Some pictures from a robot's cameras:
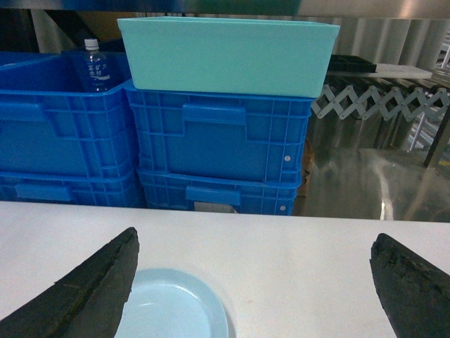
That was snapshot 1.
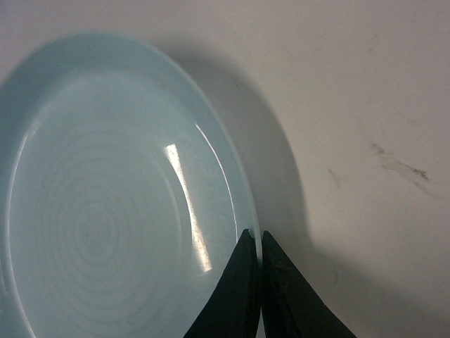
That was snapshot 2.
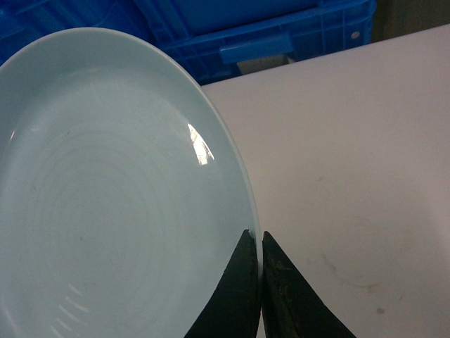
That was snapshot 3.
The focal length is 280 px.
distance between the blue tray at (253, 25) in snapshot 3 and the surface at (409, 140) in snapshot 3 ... 250 mm
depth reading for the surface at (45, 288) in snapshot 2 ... 148 mm
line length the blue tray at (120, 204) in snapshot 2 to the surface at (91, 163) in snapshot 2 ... 27 mm
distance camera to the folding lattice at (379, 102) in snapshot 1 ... 1269 mm
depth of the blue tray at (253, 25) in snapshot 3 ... 388 mm
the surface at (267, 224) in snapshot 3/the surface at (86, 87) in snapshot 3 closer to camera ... The surface at (86, 87) in snapshot 3
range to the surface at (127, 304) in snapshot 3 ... 125 mm
